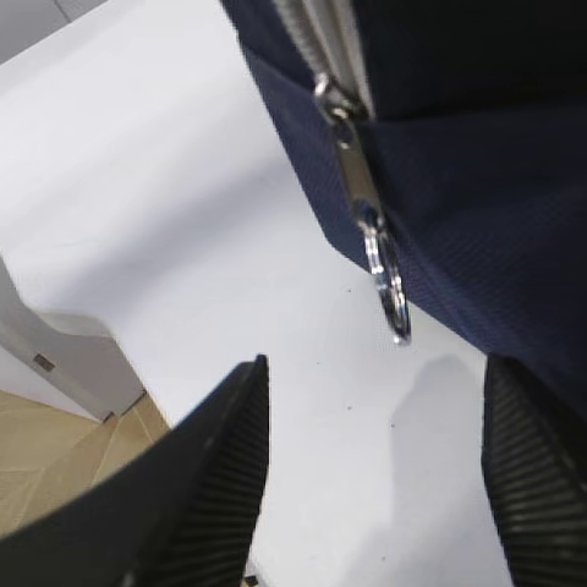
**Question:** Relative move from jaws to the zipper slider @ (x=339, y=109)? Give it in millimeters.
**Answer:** 5mm to the left, then 56mm up, then 6mm forward

